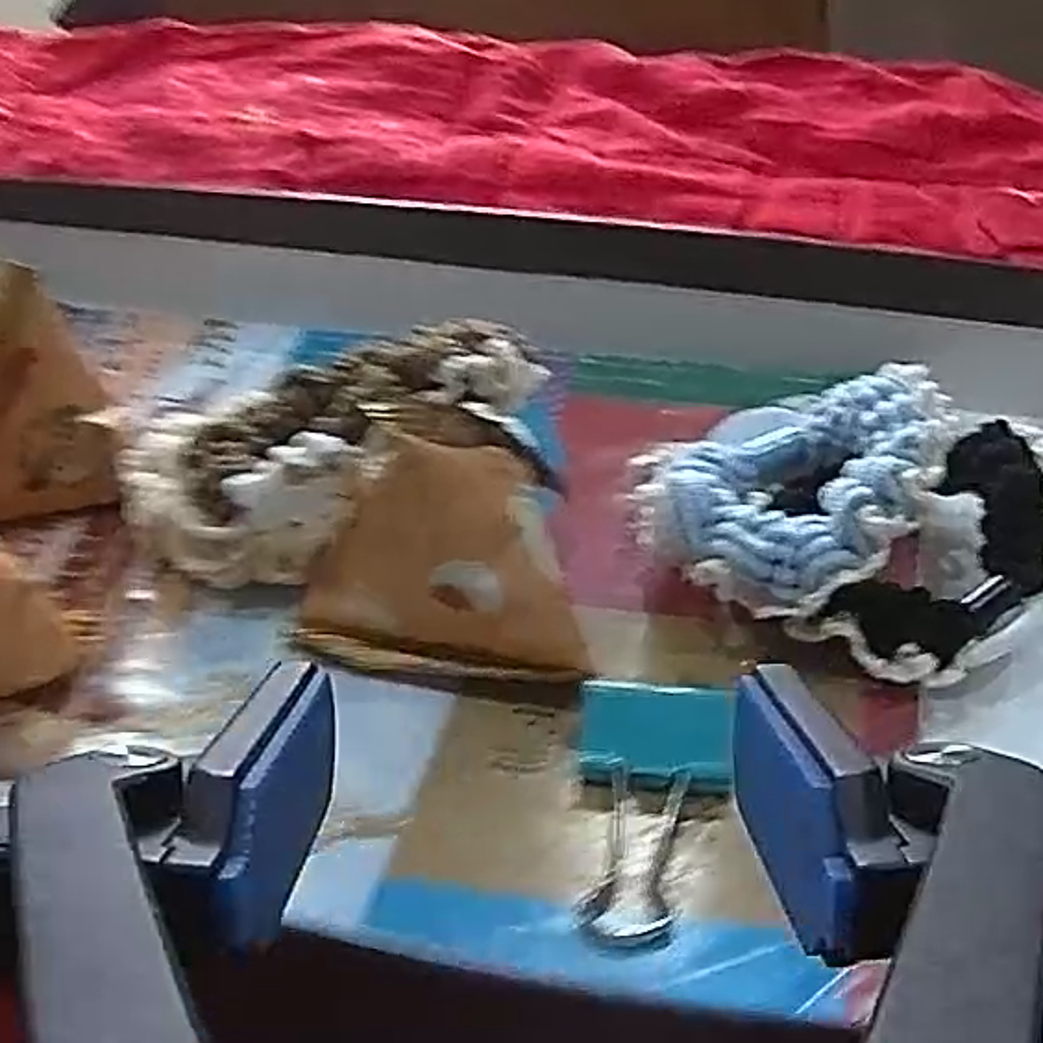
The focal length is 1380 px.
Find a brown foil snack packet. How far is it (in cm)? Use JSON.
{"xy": [439, 576], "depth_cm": 23.9}
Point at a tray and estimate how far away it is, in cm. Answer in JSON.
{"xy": [459, 842], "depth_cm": 21.3}
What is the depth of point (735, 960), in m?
0.19
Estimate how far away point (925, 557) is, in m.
0.25
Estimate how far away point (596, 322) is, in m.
0.34
